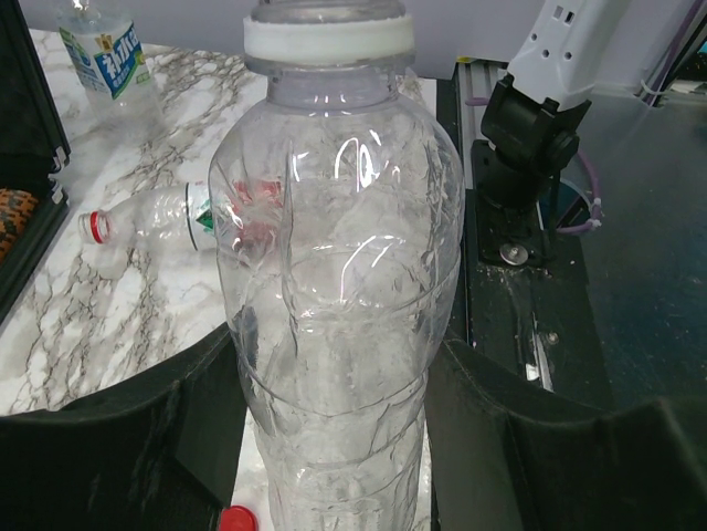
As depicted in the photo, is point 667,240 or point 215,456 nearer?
point 215,456

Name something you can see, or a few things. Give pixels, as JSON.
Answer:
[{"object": "clear bottle", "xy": [331, 221]}]

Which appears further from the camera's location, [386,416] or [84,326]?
[84,326]

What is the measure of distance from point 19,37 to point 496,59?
0.616m

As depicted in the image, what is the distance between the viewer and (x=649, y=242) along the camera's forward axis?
0.487 meters

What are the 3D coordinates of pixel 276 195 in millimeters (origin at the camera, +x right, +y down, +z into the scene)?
(-15, -14, 79)

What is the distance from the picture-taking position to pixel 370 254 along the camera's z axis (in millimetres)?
80

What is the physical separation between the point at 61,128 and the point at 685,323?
650 mm

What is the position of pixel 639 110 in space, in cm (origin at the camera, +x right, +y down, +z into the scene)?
(42.9, -24.4, 65.0)

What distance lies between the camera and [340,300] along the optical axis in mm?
82

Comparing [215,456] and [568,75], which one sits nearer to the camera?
[215,456]

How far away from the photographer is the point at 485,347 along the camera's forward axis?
1.314ft

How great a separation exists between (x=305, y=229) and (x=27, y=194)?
460 millimetres

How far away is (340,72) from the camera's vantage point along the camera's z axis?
8.0 centimetres

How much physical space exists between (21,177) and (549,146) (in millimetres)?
516

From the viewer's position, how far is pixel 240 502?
0.310 meters

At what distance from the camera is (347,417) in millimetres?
99

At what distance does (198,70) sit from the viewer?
0.631 meters
